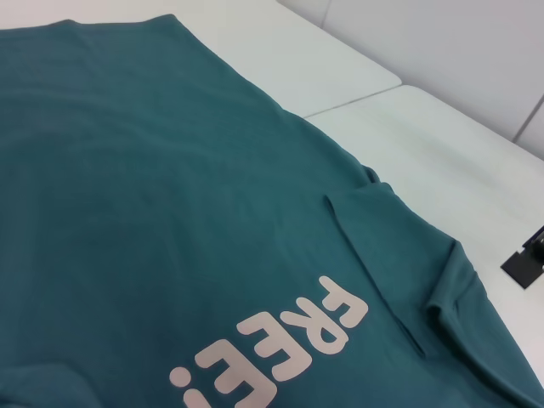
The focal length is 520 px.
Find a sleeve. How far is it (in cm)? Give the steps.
Pixel: (423, 276)
Endpoints: (367, 186), (497, 392)
Span in pixels = √((497 - 367)² + (392 - 186)²) = 244 px
Actual span ≈ 22.4 cm
Distance = focal length · actual span / span in pixels = 520 · 22.4 / 244 = 47.7 cm
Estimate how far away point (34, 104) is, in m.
0.496
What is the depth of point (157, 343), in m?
0.338
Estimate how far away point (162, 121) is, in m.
0.539
